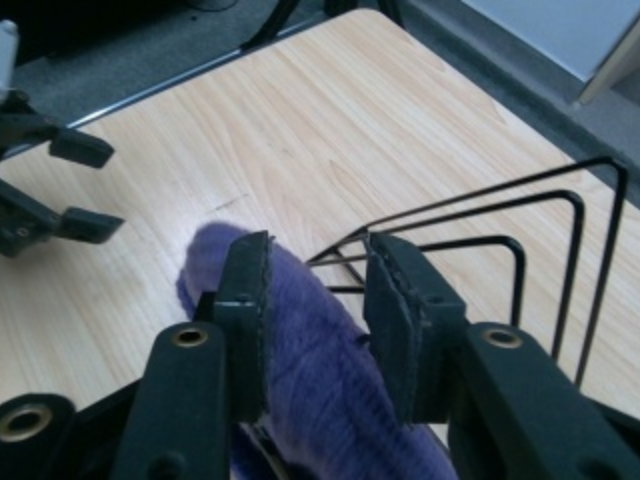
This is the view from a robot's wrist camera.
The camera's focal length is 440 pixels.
Q1. What distance separates the spot at [139, 49] from the spot at [193, 69] in cm? Number only.
A1. 20.0

Q2. If you stretched a string from the spot at [449, 339] straight to the spot at [17, 325], how long would it be in cm? Number only.
A2. 31.5

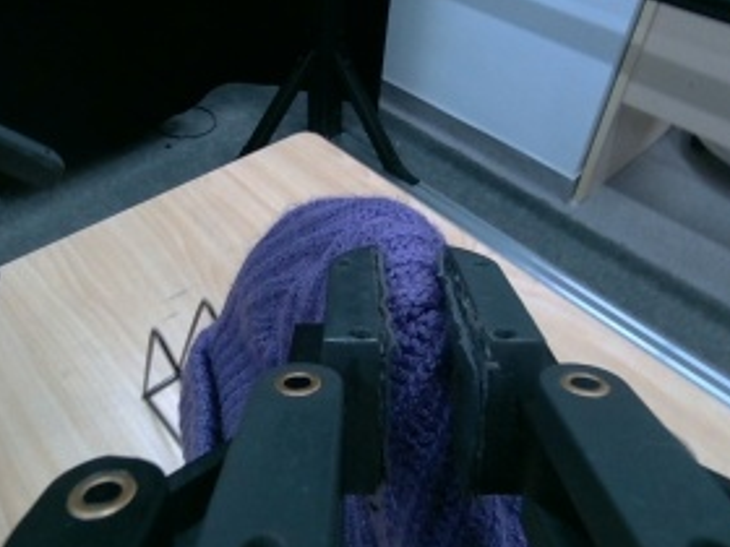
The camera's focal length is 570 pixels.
Q3. What distance separates the spot at [293, 483] from the spot at [715, 418] in cm? Number only.
A3. 52.7

Q4. If you stretched a string from the spot at [89, 136] straight to the spot at [79, 277], how long would it be in cm? Number only.
A4. 112.4

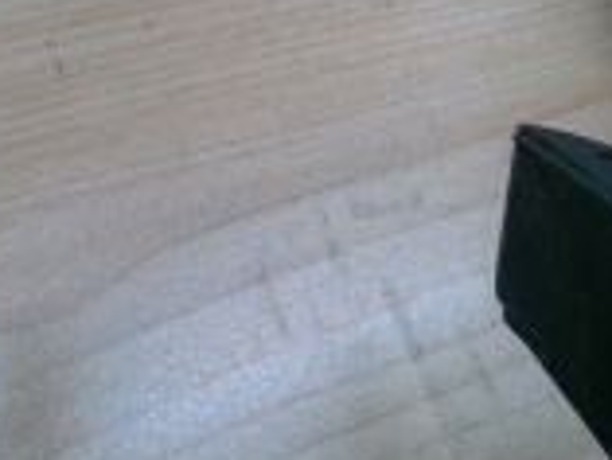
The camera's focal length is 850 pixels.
Q5. What distance separates the spot at [83, 239] from the spot at [259, 185] in cm? Number only.
A5. 3.2

Q6. If you stretched a string from the spot at [220, 134] straight to the spot at [87, 446], how long would it be in cm? Number only.
A6. 5.8

